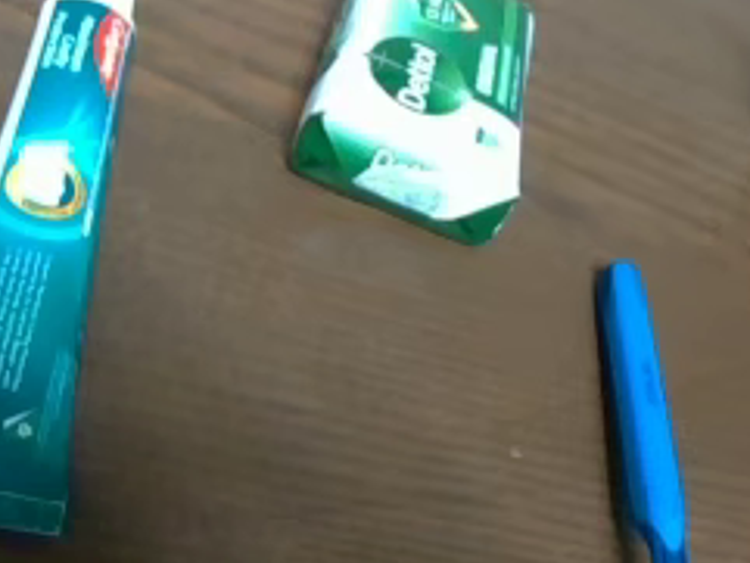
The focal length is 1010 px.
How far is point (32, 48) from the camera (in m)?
0.250
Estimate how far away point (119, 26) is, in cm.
23.8
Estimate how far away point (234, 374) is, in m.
0.222
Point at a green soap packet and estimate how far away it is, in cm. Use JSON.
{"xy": [412, 129], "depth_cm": 25.4}
